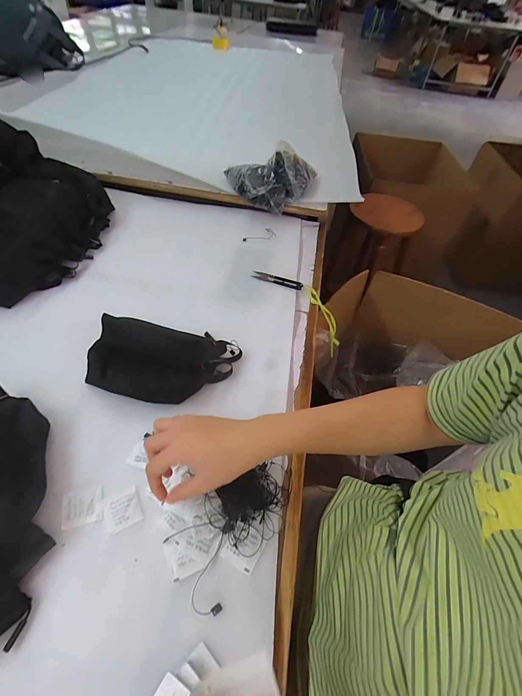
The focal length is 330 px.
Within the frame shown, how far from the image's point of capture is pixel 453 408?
1.043 ft

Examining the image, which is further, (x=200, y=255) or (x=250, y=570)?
(x=200, y=255)

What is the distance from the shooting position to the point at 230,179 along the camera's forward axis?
836 millimetres

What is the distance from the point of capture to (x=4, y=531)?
341 millimetres

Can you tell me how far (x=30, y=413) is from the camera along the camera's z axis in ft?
1.424

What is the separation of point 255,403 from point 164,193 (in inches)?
24.95

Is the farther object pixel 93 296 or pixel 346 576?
pixel 93 296

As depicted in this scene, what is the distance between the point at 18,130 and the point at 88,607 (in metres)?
0.945

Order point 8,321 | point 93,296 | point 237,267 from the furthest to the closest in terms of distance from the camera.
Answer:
point 237,267
point 93,296
point 8,321

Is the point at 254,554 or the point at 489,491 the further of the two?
the point at 254,554

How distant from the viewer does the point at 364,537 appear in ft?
1.178

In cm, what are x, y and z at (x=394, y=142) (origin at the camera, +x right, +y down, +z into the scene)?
(71.6, -110.1, 178.0)

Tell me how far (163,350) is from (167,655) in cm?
33.9

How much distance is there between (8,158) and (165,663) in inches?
36.31

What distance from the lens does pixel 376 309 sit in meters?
1.075

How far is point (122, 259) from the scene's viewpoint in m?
0.706

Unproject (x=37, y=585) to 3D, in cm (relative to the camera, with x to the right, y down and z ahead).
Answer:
(-22.8, 24.2, 33.8)

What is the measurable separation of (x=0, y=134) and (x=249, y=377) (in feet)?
2.493

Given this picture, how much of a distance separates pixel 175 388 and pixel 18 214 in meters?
0.442

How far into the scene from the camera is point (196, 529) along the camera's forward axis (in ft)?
1.220

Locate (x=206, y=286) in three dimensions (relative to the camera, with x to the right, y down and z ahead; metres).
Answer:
(-0.118, -0.131, 0.711)

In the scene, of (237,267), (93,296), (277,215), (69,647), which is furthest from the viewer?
(277,215)

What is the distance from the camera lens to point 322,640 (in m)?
0.342
